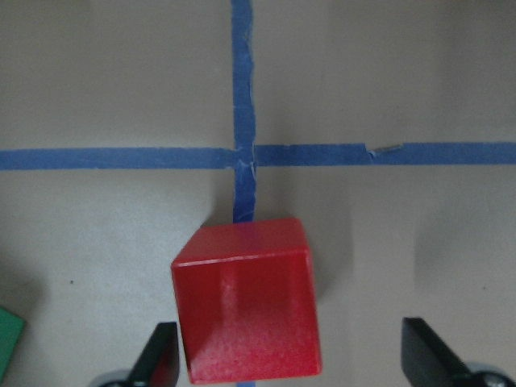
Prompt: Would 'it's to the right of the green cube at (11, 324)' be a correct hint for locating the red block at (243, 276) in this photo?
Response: Yes.

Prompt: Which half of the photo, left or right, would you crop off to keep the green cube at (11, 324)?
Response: Right.

